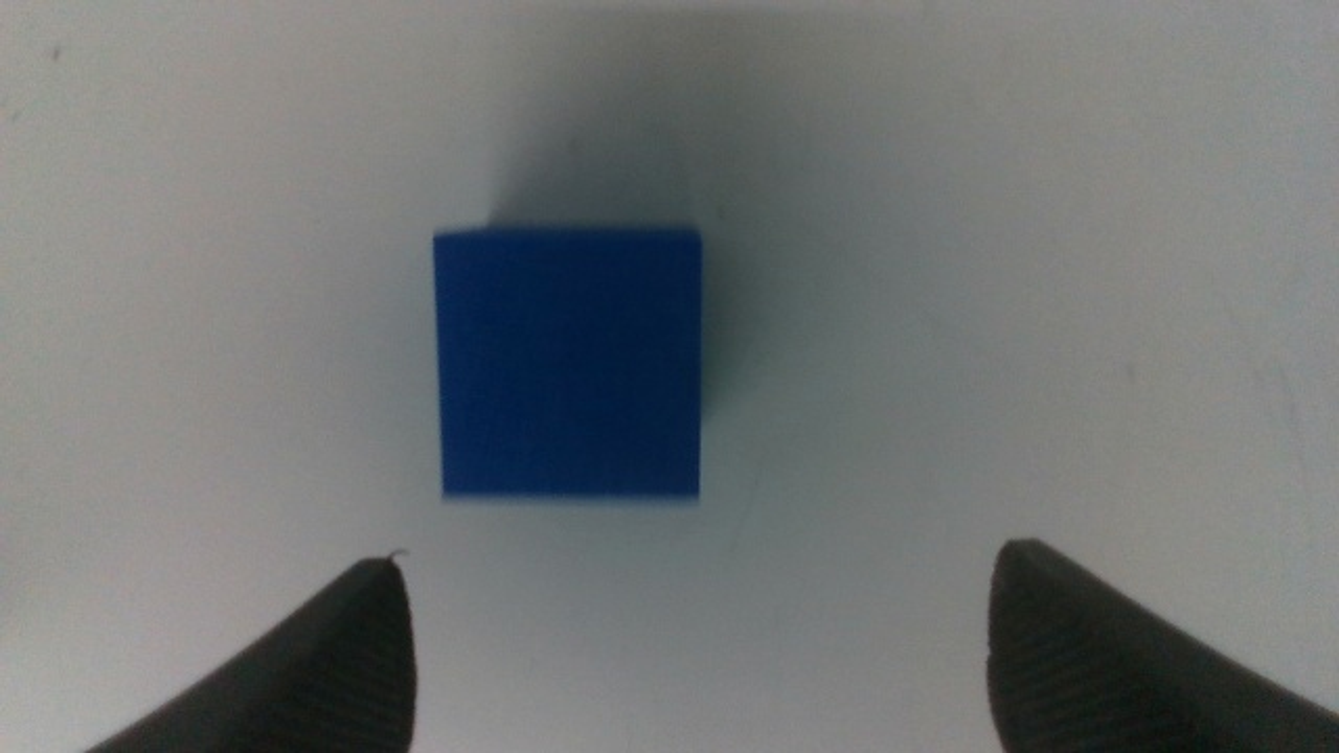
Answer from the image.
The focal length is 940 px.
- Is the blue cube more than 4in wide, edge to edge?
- No.
